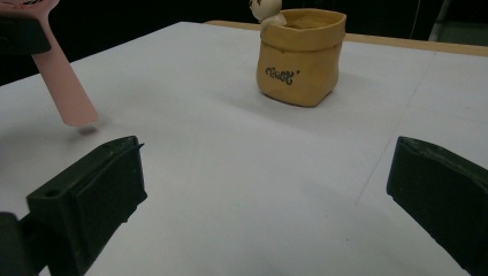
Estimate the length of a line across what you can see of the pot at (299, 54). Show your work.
Real span: about 7.3 cm
Opposite edges: (260, 48), (337, 60)
Span in pixels = sqrt((337 - 260)^2 + (60 - 48)^2) = 78 px
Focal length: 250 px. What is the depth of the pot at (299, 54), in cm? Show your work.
Depth = focal length * real span / span in pixels = 250 * 7.3 / 78 = 23.4 cm
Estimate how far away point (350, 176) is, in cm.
17.5
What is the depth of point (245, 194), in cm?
17.4
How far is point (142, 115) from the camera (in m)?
0.272
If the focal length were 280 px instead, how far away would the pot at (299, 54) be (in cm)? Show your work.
Depth = focal length * real span / span in pixels = 280 * 7.3 / 78 = 26.2 cm
